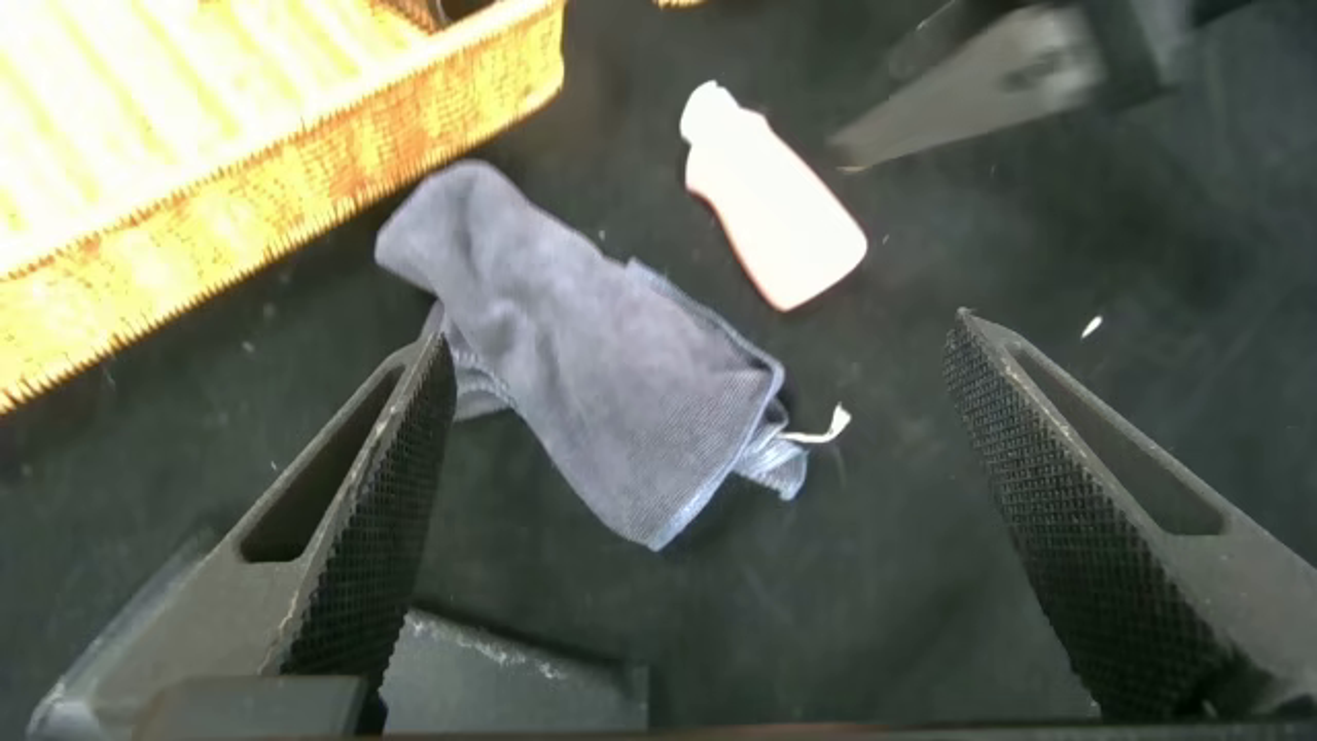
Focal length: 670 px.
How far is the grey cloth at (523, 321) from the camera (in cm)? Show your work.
Real span ≈ 16.1 cm
Endpoints: (387, 222), (731, 471)
Span in the image = √((731 - 387)² + (471 - 222)²) = 425 px
Distance = focal length × real span / span in the image = 670 × 16.1 / 425 = 25.4 cm
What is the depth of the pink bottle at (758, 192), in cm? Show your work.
Real span ≈ 4.9 cm
Endpoints: (722, 221), (799, 159)
Span in the image = √((799 - 722)² + (221 - 159)²) = 99 px
Distance = focal length × real span / span in the image = 670 × 4.9 / 99 = 33.2 cm
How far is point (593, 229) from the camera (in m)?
0.320
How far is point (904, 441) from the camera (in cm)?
30.5
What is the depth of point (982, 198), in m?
0.367
